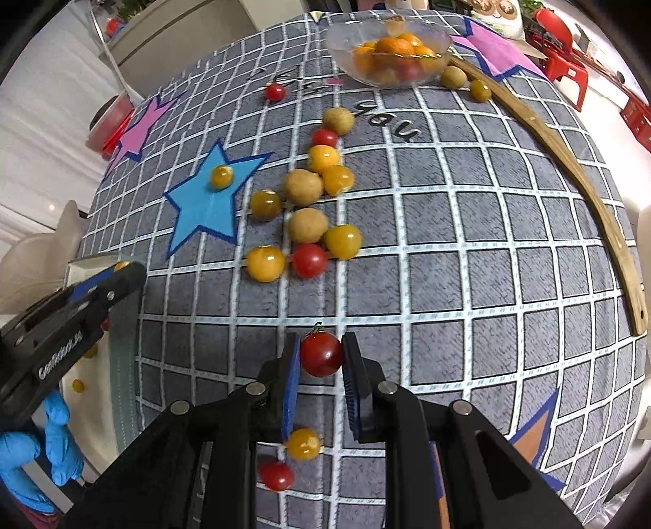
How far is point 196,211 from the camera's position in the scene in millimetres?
205

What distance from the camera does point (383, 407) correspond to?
69 millimetres

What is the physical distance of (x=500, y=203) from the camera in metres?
0.135

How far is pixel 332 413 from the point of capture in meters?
0.137

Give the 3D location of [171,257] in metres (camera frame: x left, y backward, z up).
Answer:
(0.137, -0.202, 0.018)

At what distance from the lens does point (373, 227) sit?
6.16 inches

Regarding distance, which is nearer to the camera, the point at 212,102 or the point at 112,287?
the point at 112,287

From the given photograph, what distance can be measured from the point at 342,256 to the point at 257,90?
239 mm

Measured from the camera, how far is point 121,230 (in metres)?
0.245

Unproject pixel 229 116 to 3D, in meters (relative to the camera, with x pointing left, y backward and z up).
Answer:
(0.104, -0.231, 0.185)

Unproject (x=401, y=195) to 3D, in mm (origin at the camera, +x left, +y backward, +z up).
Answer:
(-55, -157, 55)

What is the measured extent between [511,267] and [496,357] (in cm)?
5.7

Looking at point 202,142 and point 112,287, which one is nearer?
point 112,287

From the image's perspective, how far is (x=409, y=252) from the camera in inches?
5.78

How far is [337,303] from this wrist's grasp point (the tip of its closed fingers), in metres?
0.032

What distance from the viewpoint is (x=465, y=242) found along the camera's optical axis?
13.8 cm

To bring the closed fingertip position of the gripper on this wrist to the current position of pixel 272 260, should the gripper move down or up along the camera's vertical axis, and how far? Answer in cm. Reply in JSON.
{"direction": "up", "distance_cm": 4.7}

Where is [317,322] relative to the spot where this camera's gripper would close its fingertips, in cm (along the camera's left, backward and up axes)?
(0.2, -2.3, 0.9)

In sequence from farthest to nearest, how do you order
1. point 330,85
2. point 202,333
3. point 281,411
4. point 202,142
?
1. point 202,142
2. point 330,85
3. point 202,333
4. point 281,411

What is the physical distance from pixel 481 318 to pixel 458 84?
0.209 metres

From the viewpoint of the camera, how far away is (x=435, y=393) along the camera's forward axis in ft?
0.408

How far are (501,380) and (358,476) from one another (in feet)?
0.353

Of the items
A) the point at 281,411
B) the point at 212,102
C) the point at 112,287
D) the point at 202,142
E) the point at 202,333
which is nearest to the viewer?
the point at 281,411

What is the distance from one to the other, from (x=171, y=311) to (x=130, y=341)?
0.212ft

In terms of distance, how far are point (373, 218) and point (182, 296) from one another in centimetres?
16.3

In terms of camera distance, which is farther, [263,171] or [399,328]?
[263,171]

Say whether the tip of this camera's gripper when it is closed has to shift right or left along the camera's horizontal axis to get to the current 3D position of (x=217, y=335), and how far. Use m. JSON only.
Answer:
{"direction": "left", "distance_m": 0.076}
